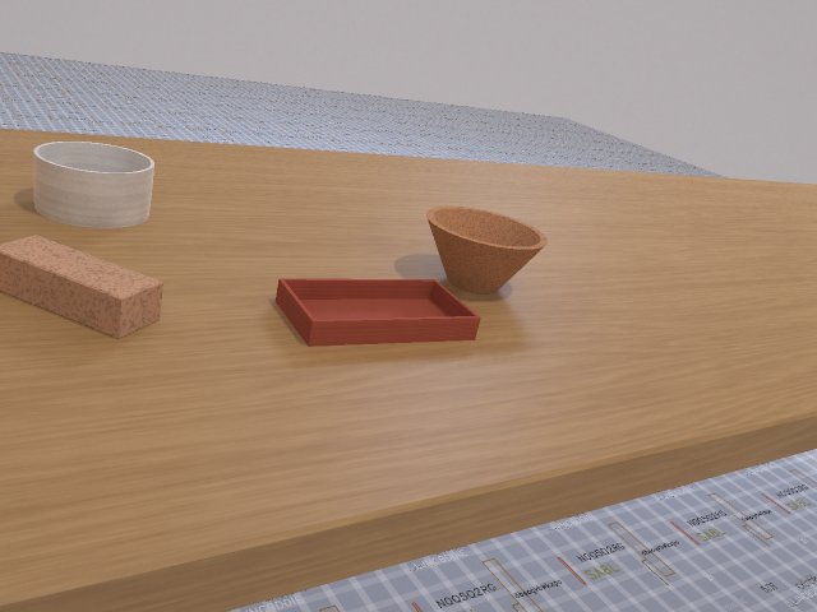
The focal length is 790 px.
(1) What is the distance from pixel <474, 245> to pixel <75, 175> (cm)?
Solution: 24
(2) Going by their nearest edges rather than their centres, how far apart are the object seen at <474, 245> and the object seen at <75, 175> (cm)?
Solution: 18
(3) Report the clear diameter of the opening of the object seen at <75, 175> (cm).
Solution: 7
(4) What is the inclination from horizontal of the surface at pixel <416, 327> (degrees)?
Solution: 90
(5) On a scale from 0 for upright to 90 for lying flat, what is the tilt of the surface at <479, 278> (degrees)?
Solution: 30
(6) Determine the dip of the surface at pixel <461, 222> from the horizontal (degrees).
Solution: 60
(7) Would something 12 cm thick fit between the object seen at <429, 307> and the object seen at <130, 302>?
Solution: no
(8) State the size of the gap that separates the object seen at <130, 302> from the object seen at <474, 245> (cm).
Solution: 18
